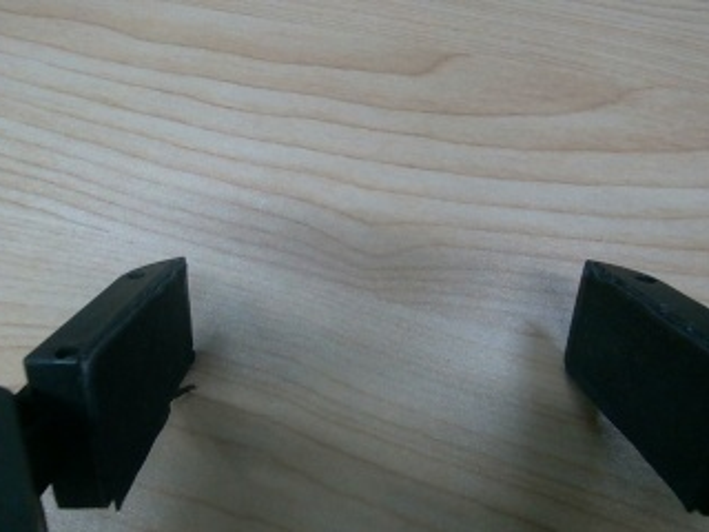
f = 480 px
> Where along the depth axis is the spot at pixel 692,307, counting from the camera? Answer in centimeters. No need to be exact.
7 centimetres
> I'd like to know which is nearer the camera: the spot at pixel 508,202 or the spot at pixel 455,422.
The spot at pixel 455,422
> quick q: the spot at pixel 641,25 farther from cam than the spot at pixel 397,247? True or false?
True
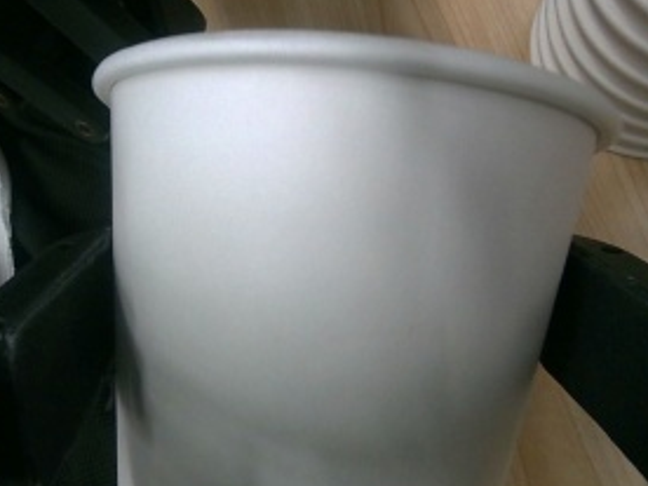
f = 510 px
> Where along the depth axis is the spot at pixel 268,480, counting from the camera? Answer in centimeters. No need to be exact.
7 centimetres
